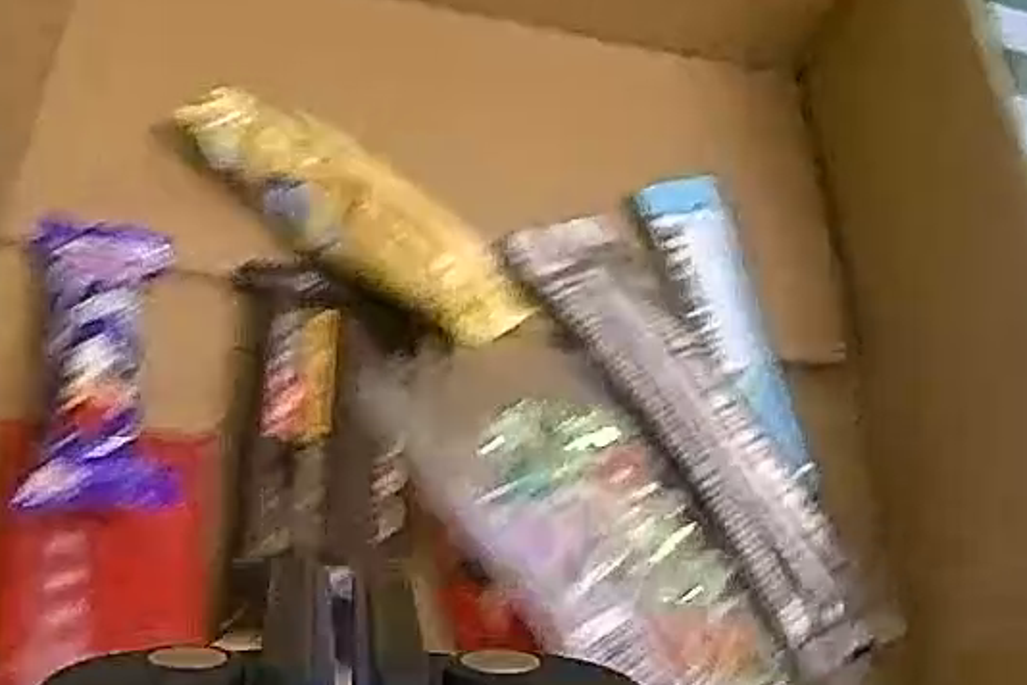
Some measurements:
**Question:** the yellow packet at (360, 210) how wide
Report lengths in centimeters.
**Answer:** Around 3.5 centimeters.

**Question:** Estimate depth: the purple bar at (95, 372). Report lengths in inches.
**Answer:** Around 14.0 inches.

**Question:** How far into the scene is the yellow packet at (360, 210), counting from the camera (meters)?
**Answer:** Around 0.405 meters.

